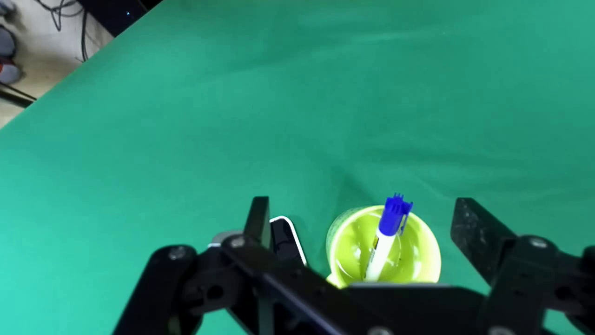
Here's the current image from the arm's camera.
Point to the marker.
x=381, y=251
